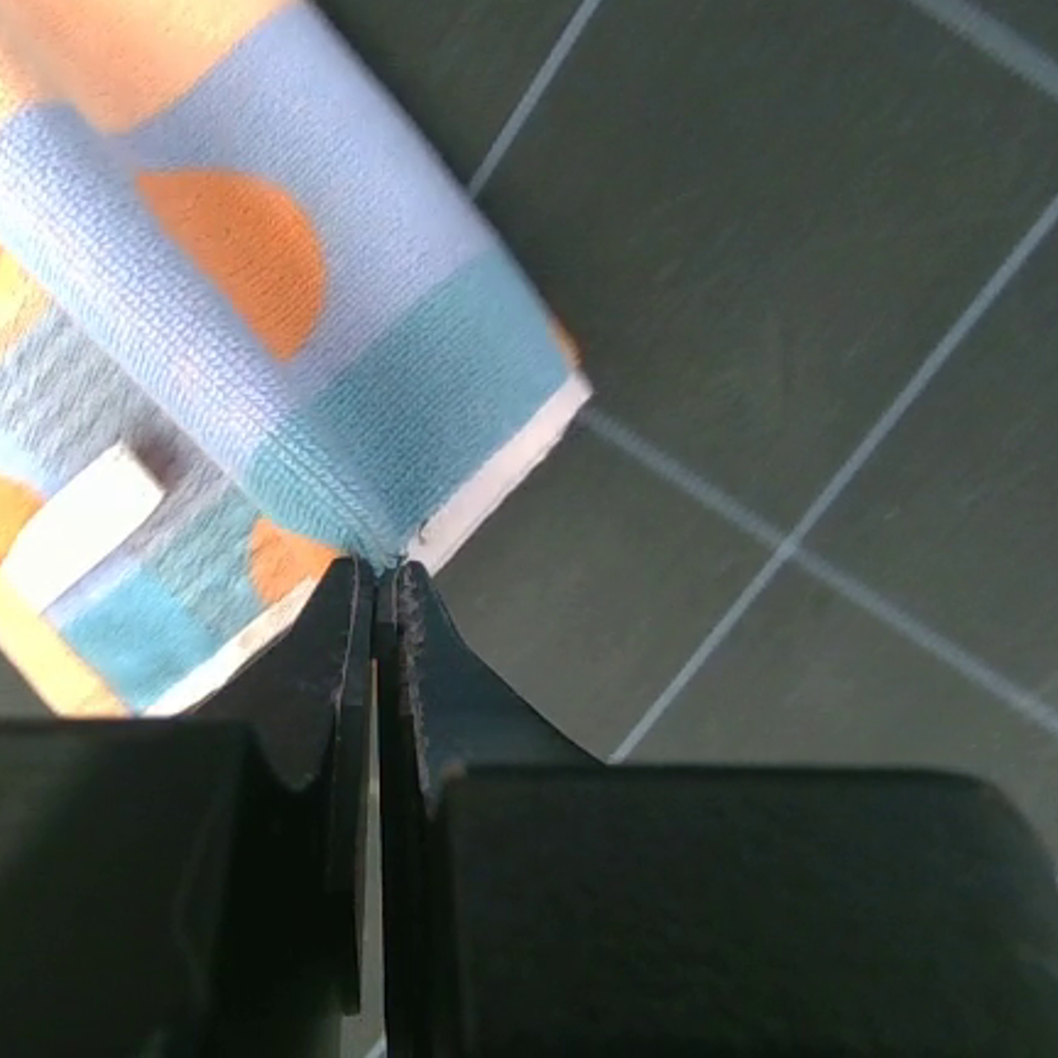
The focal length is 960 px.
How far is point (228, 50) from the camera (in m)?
0.179
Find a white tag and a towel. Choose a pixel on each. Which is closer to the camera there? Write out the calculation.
White tag: at (104, 505), depth: about 22.0 cm
Towel: at (11, 175), depth: about 14.5 cm
Depths: 14.5 < 22.0
Closer: towel
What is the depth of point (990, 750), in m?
0.225
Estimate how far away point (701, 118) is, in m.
0.202
